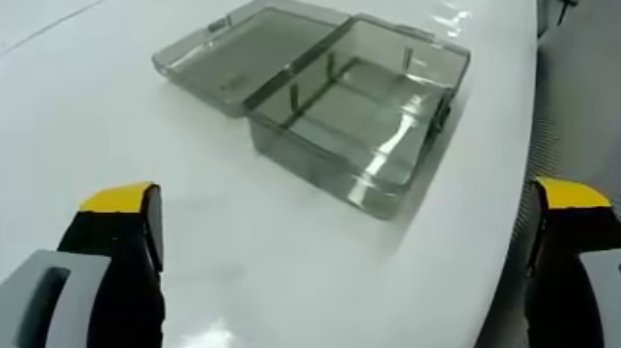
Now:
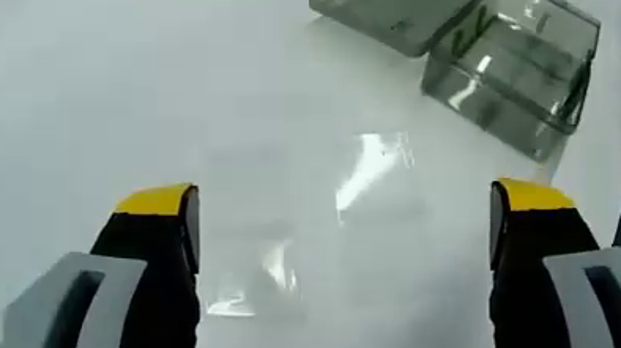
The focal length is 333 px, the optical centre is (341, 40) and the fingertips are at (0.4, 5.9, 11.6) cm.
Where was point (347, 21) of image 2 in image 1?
[183, 84]
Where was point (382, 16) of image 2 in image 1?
[216, 76]
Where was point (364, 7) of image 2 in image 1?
[205, 67]
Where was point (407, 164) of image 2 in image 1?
[225, 230]
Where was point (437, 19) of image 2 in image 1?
[267, 75]
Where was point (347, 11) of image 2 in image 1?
[185, 74]
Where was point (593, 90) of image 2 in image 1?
[464, 125]
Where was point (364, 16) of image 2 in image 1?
[197, 78]
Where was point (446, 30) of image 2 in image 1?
[276, 86]
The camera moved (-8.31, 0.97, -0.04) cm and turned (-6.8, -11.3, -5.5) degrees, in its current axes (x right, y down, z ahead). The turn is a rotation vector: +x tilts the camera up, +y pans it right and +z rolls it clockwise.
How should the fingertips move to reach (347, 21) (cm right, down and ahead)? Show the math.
In image 1: (183, 84)
Lens distortion: too large to triangulate
Depth: about 26.4 cm
Right of the camera = (x - centre x) * depth / focal length = (347 - 341) * 26.4 / 333 = 0.5 cm
Down from the camera = (y - centre y) * depth / focal length = (21 - 40) * 26.4 / 333 = -1.5 cm
Offset = (right, down, depth) - fingertips = (0.5, -1.5, 26.4) - (0.4, 5.9, 11.6) = (0.1, -7.4, 14.8) cm
Between the fingers? no
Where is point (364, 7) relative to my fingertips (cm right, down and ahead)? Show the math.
In image 1: (205, 67)
Lens distortion: too large to triangulate
Depth: about 28.1 cm
Right of the camera = (x - centre x) * depth / focal length = (364 - 341) * 28.1 / 333 = 1.9 cm
Down from the camera = (y - centre y) * depth / focal length = (7 - 40) * 28.1 / 333 = -2.8 cm
Offset = (right, down, depth) - fingertips = (1.9, -2.8, 28.1) - (0.4, 5.9, 11.6) = (1.5, -8.7, 16.5) cm
Between the fingers? no
